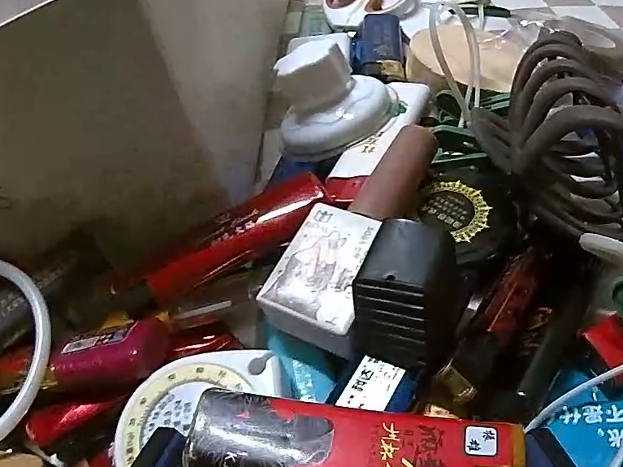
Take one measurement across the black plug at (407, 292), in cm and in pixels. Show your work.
Actual size ≈ 3.9 cm
Opposite edges: (400, 367), (414, 221)
Apparent size = sqrt((414 - 400)^2 + (367 - 221)^2) = 147 px
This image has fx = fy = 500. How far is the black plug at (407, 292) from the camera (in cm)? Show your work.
Distance from the camera = focal length * actual size / apparent size = 500 * 3.9 / 147 = 13.3 cm
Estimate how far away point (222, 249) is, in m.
0.162
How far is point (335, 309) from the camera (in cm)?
13.9
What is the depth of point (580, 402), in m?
0.126
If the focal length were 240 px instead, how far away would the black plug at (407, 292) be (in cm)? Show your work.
Distance from the camera = focal length * actual size / apparent size = 240 * 3.9 / 147 = 6.4 cm
